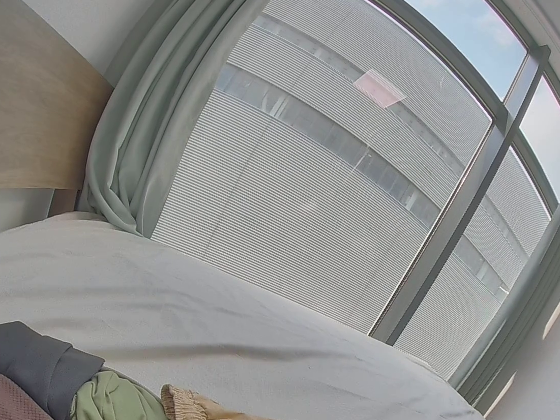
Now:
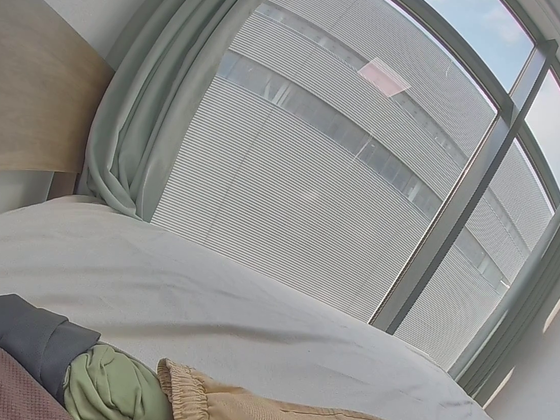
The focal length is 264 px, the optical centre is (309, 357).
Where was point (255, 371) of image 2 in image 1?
[256, 390]
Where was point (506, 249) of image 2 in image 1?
[504, 256]
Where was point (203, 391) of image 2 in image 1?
[205, 418]
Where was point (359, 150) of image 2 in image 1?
[357, 161]
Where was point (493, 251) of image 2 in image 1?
[492, 257]
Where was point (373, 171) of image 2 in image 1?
[371, 182]
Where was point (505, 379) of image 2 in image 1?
[506, 385]
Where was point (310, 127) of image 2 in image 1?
[307, 140]
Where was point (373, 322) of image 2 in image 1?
[373, 333]
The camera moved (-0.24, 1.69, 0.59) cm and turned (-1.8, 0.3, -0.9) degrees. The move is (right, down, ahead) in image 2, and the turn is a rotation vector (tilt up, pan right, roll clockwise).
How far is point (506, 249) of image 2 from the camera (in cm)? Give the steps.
Same point in image 1: (504, 256)
Lens distortion: too large to triangulate
Estimated depth ≈ 142.8 cm
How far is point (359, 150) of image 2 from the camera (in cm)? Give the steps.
Same point in image 1: (357, 161)
Lens distortion: too large to triangulate
Estimated depth ≈ 102.3 cm
